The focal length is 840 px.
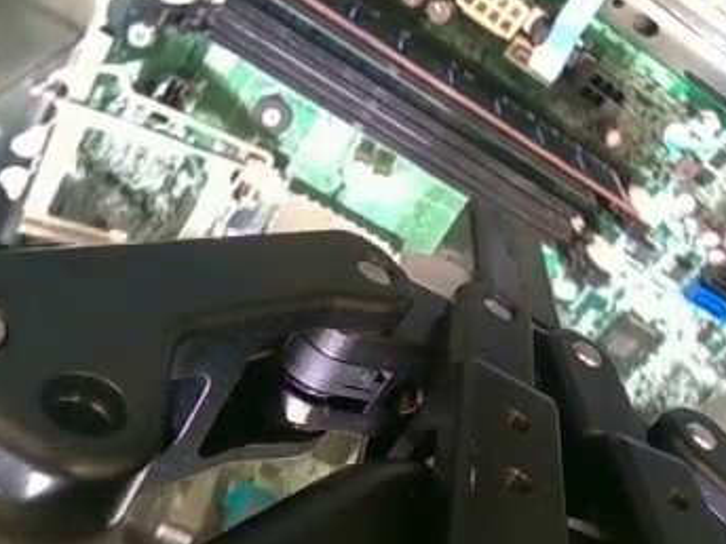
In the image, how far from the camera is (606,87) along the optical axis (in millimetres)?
239

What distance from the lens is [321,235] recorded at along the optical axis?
4.53 inches

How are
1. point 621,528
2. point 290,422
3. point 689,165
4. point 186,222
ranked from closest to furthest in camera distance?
point 621,528
point 290,422
point 689,165
point 186,222

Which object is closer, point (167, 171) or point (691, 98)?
point (691, 98)

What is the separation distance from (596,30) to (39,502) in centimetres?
21.6

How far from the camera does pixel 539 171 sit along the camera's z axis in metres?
0.258

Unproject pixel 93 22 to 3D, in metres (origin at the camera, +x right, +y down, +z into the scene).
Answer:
(-0.080, -0.075, 0.261)

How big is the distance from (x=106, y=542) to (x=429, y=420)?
0.039 m

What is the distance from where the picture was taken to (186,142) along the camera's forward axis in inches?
10.09

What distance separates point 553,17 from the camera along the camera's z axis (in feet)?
0.766

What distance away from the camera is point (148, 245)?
96mm

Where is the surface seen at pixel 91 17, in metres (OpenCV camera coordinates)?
(-0.081, -0.076, 0.261)

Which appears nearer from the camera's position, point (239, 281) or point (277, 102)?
point (239, 281)

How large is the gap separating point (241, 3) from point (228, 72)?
24mm

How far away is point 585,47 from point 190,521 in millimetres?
218

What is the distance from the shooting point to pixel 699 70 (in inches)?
9.93

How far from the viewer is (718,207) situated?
0.265 metres

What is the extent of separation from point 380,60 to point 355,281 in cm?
14.3

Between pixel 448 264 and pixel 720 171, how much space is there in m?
0.160

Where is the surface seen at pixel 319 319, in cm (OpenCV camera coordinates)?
(-0.5, 0.6, 10.3)

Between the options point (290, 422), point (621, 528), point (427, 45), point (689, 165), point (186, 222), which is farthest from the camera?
point (186, 222)

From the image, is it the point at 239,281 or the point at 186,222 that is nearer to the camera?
the point at 239,281

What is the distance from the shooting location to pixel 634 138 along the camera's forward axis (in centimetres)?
25.5
